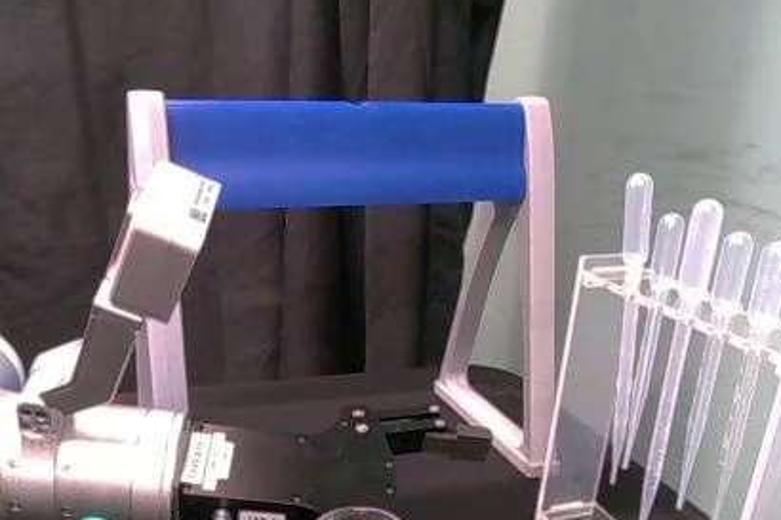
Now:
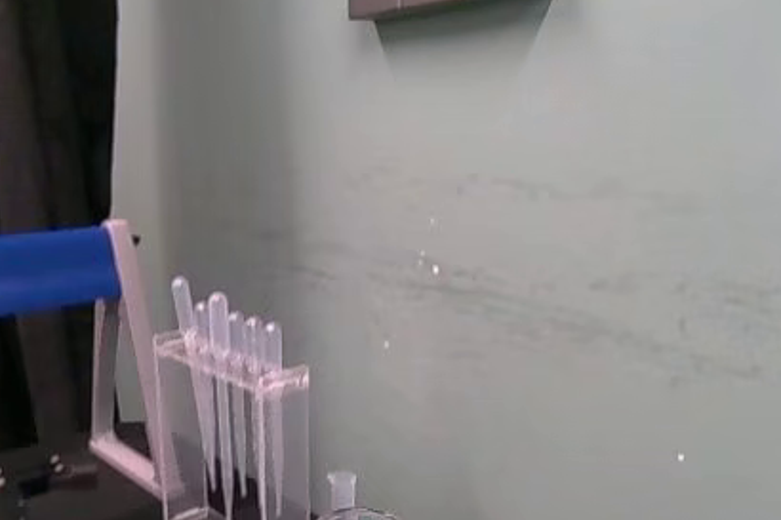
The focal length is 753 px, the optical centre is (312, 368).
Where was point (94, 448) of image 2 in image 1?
[441, 392]
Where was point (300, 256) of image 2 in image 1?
[734, 184]
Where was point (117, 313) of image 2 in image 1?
[512, 222]
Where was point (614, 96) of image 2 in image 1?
out of view
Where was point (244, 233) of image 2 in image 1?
[650, 151]
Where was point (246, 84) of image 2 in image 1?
out of view
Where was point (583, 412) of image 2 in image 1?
out of view
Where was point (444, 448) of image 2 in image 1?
out of view
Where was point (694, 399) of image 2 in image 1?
out of view
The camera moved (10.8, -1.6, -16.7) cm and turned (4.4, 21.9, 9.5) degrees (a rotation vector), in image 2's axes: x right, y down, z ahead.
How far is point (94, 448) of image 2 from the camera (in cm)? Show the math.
Same point in image 1: (441, 392)
Lens distortion: small
Corrected for the turn = (441, 392) rotated by (-4.4, -21.9, -9.5) degrees = (158, 453)
Disparity in x = 158 - 94 = 64 px
Pixels from centre = 158 - 312 = -154 px
Depth = (focal length * move right - pixels from centre * move ahead) / disparity = (753 * 10.8 - (-154) * (-16.7)) / 64 = (8132.4 - 2571.8) / 64 = 5560.6 / 64 = 86.9 cm
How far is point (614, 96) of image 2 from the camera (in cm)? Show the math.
Same point in image 1: out of view, so can't triangulate
Depth ~ 68.4 cm
